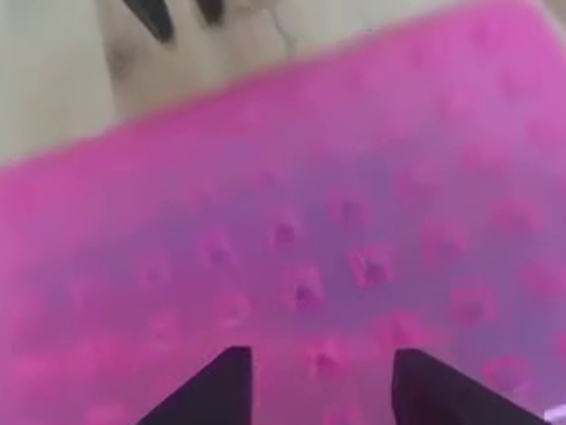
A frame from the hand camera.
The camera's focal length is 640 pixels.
The front-to-back separation from pixel (x=335, y=380) back to pixel (x=416, y=81) is 3.9 centimetres.
In camera coordinates, pixel (x=341, y=202) has a depth of 15.7 centimetres.
Pixel (x=143, y=331) is at a depth of 14.9 centimetres.
In terms of distance to the camera, between pixel (x=87, y=61) and pixel (x=269, y=371) the larger belongs to pixel (x=87, y=61).
The straight-line distance between pixel (x=220, y=318) and pixel (x=87, y=61) is 18.4 centimetres.
